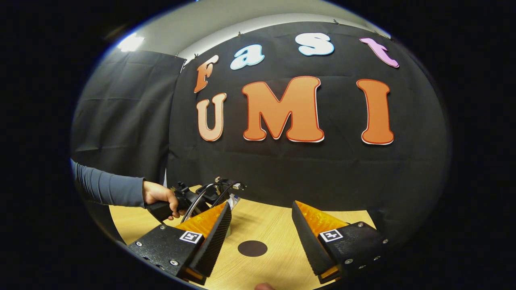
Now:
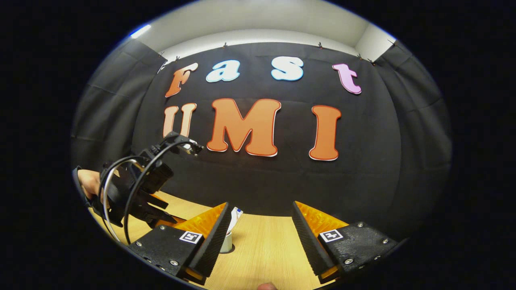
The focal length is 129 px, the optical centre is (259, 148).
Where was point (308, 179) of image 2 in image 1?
[361, 169]
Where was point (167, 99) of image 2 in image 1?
[196, 94]
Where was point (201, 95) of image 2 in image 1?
[229, 84]
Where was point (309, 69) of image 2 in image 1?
[338, 42]
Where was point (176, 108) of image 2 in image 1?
[207, 101]
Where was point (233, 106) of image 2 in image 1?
[265, 89]
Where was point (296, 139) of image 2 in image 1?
[344, 120]
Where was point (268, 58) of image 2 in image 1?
[290, 37]
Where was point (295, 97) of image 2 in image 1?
[334, 72]
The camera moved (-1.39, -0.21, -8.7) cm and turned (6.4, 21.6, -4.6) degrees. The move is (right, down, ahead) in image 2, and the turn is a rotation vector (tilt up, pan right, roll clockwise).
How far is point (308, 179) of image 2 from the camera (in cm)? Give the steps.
Match in image 1: (361, 169)
Lens distortion: too large to triangulate
Estimated depth ≈ 56.4 cm
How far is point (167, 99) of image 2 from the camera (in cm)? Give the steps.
Match in image 1: (196, 94)
Lens distortion: too large to triangulate
Estimated depth ≈ 70.4 cm
